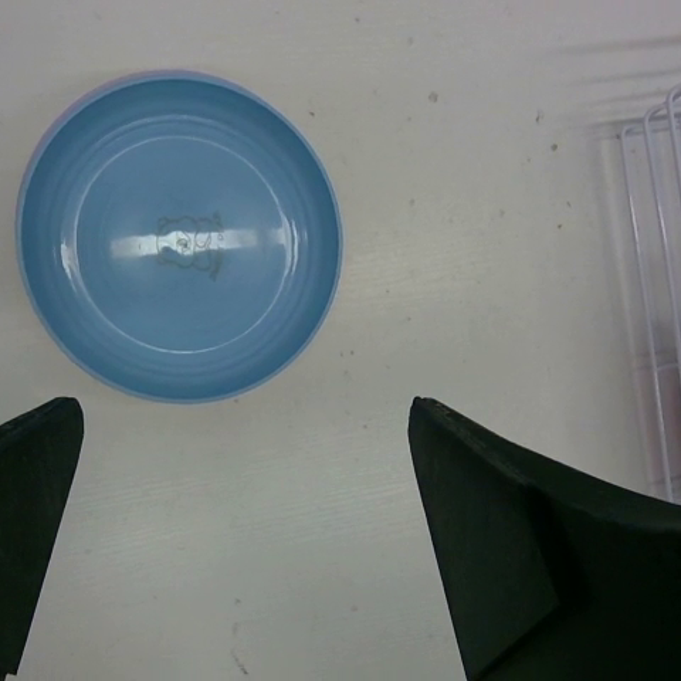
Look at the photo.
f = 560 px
the blue plate near (180, 220) width - 20 cm
measured depth of the blue plate near (180, 220) - 38 cm
